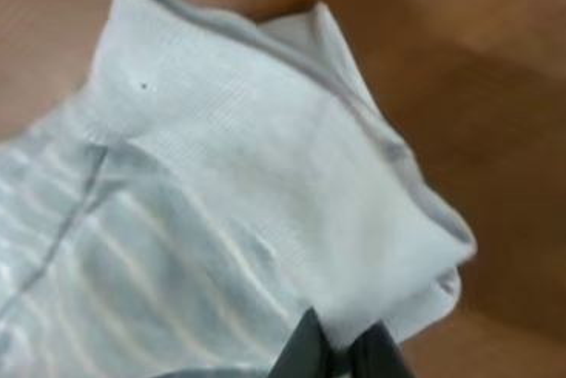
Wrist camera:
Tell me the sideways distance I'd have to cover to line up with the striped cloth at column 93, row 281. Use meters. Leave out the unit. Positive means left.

+0.066

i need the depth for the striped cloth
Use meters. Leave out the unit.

0.127

